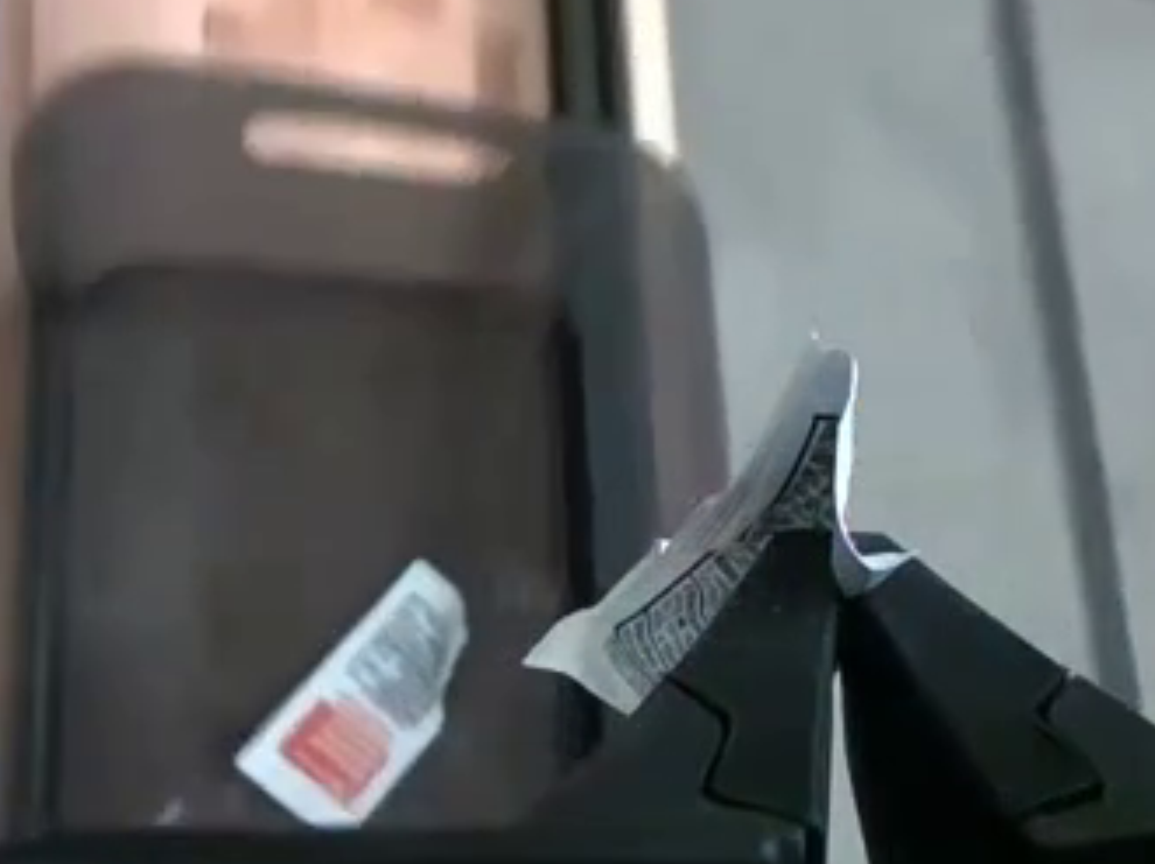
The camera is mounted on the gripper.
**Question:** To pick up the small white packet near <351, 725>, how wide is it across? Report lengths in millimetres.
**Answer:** roughly 33 millimetres

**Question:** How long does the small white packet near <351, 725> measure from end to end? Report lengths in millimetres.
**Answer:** Roughly 61 millimetres at its longest.

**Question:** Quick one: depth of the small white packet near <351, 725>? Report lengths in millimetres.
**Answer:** I'd estimate 275 millimetres.

